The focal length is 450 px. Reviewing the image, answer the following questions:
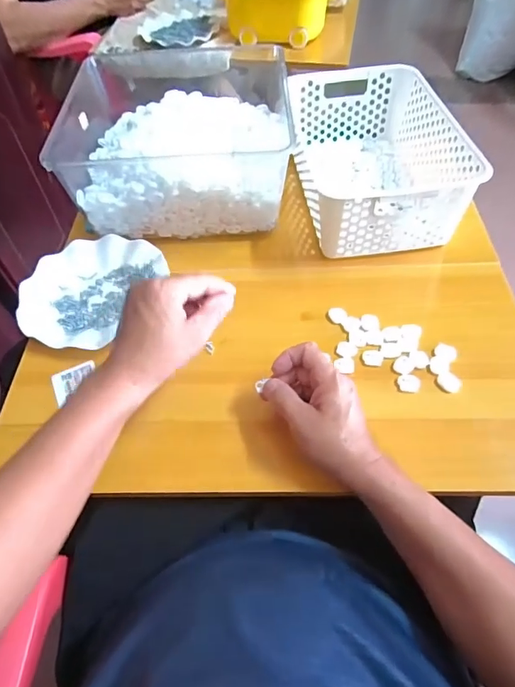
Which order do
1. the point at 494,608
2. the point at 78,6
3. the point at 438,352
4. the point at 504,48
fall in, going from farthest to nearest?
1. the point at 504,48
2. the point at 78,6
3. the point at 438,352
4. the point at 494,608

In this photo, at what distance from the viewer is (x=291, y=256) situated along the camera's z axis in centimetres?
61.8

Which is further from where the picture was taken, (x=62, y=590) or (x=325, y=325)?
(x=325, y=325)

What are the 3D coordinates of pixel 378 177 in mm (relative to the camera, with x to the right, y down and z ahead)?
(187, -258, 693)

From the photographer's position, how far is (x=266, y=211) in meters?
0.595

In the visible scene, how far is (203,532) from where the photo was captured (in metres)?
0.460

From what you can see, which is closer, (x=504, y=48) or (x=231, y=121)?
(x=231, y=121)

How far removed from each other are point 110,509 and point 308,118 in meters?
0.637

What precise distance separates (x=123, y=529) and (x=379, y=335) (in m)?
0.345

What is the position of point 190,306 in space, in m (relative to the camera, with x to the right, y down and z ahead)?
(-0.060, -0.033, 0.404)

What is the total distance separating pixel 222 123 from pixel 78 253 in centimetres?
26.5

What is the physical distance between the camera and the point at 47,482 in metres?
0.324

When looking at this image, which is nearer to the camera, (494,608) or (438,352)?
(494,608)

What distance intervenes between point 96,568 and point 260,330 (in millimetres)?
302

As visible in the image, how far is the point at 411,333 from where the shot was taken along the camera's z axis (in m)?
0.518

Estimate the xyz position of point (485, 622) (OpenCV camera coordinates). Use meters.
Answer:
(0.161, 0.197, 0.317)

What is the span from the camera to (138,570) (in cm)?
44.1

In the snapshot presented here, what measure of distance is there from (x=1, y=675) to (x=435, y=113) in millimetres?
778

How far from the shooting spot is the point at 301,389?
452 millimetres

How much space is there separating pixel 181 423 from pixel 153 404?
0.036m

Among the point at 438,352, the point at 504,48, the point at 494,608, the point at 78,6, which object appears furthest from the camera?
the point at 504,48

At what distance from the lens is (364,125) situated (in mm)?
739

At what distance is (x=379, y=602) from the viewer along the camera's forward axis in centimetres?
36.4
